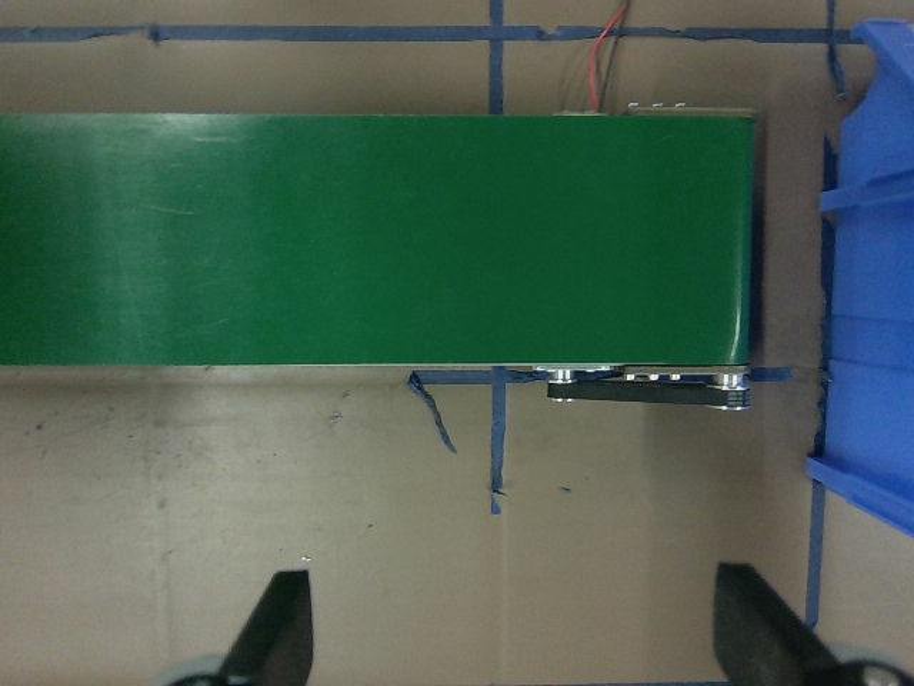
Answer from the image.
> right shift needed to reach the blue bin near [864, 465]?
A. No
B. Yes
B.
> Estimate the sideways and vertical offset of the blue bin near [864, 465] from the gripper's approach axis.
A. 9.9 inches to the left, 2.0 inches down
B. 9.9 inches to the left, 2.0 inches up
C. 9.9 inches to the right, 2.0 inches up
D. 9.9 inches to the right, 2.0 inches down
D.
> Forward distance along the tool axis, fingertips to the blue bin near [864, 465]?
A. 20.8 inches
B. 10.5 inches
B.
